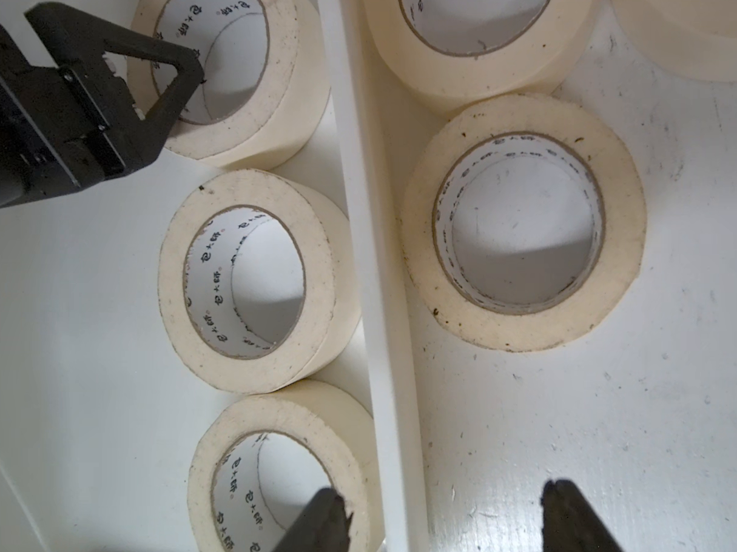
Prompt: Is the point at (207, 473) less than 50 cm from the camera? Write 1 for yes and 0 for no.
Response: 1

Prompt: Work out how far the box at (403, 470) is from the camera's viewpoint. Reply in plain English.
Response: The box at (403, 470) has a depth from the camera of 15.0 cm.

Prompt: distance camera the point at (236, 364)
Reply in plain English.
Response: The distance from the camera to the point at (236, 364) is 24.1 cm.

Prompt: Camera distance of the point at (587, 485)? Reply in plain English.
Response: The camera is separated from the point at (587, 485) by 20.1 cm.

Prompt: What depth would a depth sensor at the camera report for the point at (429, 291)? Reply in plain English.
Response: The z-distance from the camera to the point at (429, 291) is 20.1 cm.

